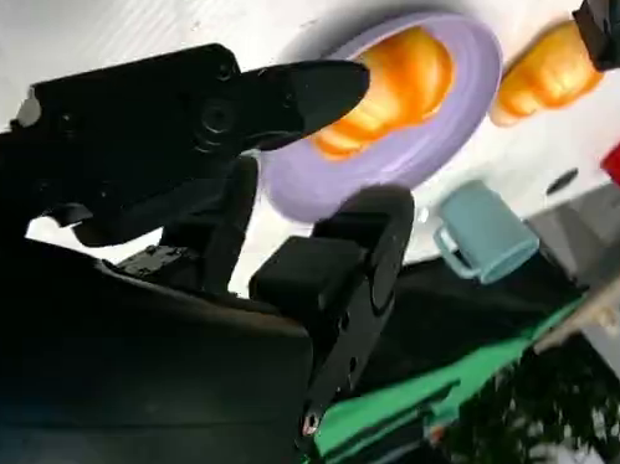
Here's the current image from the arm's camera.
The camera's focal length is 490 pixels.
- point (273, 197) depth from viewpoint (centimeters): 35
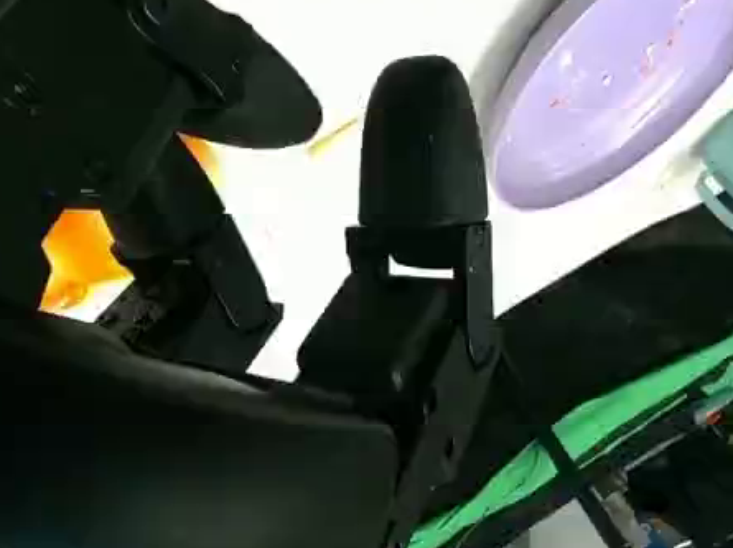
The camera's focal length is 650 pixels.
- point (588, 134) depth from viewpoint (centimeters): 40
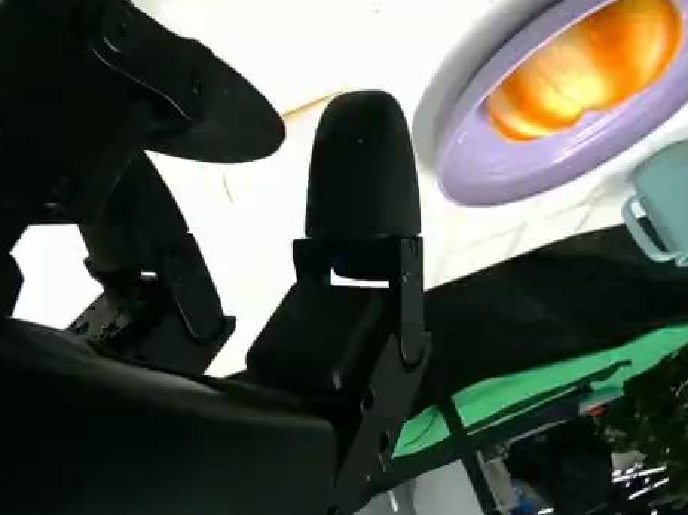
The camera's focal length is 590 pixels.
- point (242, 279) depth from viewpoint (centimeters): 45
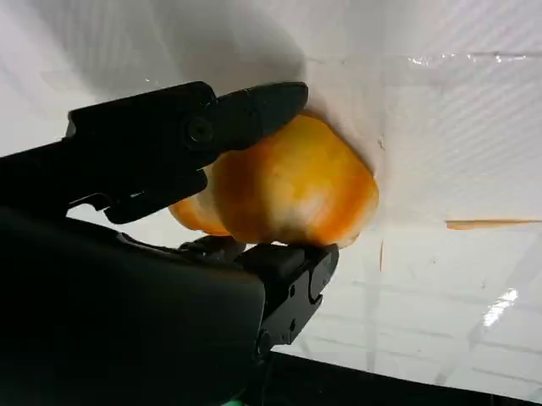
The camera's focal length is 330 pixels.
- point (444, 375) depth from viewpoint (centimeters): 39
